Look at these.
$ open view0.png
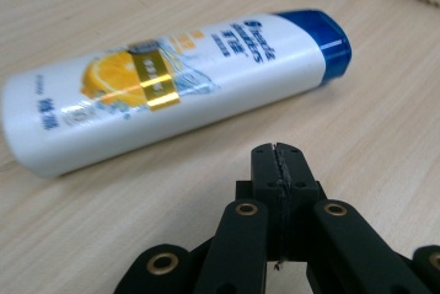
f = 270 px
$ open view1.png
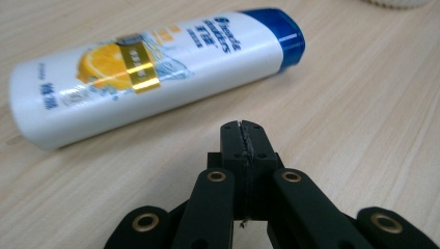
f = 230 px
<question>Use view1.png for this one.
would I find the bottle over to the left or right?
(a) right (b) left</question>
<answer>b</answer>
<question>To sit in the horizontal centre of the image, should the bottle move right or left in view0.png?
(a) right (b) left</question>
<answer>a</answer>
